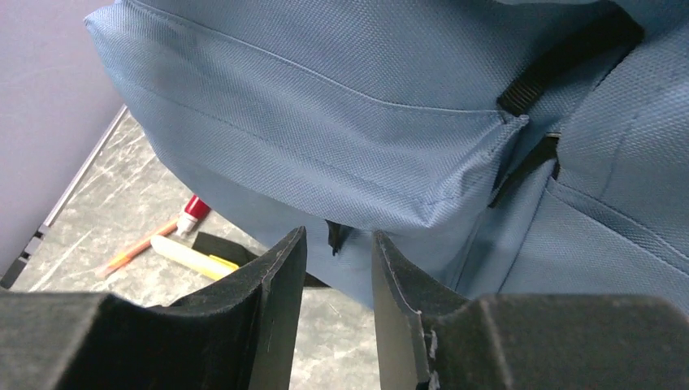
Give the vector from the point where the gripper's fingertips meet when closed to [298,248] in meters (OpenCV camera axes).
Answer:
(-0.013, 0.001, -0.023)

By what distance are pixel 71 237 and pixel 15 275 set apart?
0.10m

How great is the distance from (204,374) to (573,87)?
0.13 m

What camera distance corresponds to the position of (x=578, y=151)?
0.376 ft

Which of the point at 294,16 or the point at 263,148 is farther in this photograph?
the point at 263,148

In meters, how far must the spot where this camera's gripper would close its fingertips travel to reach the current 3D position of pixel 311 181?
0.03

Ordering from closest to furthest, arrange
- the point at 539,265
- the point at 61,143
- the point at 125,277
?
the point at 539,265, the point at 125,277, the point at 61,143

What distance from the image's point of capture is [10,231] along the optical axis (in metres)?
0.47

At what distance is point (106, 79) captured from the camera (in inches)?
20.87

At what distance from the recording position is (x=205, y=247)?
0.39 metres

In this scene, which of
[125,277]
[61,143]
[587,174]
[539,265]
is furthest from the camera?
[61,143]

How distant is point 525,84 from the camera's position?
4.61 inches

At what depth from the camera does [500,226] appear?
0.501 ft

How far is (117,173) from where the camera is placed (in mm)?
468

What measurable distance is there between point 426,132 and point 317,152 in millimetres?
48

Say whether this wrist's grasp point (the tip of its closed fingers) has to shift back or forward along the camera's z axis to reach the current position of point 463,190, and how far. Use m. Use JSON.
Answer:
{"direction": "back", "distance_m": 0.020}

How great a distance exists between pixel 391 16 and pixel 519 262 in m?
0.12

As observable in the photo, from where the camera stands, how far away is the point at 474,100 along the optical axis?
124mm

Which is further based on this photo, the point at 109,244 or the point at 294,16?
the point at 109,244

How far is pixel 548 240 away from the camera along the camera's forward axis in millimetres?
142

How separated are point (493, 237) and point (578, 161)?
0.05 m

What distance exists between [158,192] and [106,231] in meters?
0.08

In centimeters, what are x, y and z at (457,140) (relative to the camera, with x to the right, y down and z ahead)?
(4.0, -2.0, 13.2)

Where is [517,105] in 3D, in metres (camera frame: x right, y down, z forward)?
(0.057, -0.030, 0.119)

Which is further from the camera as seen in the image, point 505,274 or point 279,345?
point 505,274

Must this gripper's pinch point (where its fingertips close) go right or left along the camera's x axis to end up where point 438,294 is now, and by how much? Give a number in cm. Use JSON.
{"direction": "right", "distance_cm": 2.6}

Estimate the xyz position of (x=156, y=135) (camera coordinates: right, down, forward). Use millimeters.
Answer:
(-108, -32, 195)
